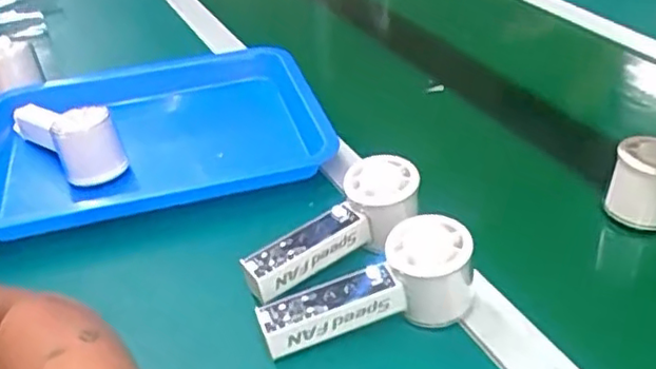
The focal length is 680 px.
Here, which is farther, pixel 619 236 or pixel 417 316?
pixel 619 236

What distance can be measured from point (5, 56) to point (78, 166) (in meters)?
0.260

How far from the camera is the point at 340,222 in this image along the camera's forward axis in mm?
512

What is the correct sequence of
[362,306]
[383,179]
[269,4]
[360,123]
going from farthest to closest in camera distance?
[269,4], [360,123], [383,179], [362,306]

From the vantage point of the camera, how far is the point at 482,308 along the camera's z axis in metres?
0.482

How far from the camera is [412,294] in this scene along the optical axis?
45.4 centimetres

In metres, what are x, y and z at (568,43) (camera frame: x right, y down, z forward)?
(0.361, -0.211, 1.012)

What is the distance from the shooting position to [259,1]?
148.1 cm

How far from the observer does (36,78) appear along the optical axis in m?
0.808

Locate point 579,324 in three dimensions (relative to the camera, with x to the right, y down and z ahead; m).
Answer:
(0.254, 0.141, 0.684)

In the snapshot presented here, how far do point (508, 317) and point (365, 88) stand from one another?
635 mm

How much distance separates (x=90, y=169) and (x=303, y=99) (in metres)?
0.225

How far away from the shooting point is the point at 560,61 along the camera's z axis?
3.604ft

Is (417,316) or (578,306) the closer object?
(417,316)

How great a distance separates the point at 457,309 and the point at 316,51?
883 mm

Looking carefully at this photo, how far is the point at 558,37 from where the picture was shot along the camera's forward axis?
1024 mm

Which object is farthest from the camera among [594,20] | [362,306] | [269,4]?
[269,4]

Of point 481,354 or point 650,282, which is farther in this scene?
point 650,282

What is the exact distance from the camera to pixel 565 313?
69.6cm

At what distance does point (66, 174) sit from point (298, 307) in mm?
315

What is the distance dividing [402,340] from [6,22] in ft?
2.842

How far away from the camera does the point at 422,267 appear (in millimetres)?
436

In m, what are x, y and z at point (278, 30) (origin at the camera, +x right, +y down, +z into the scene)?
(-0.103, -0.325, 1.421)
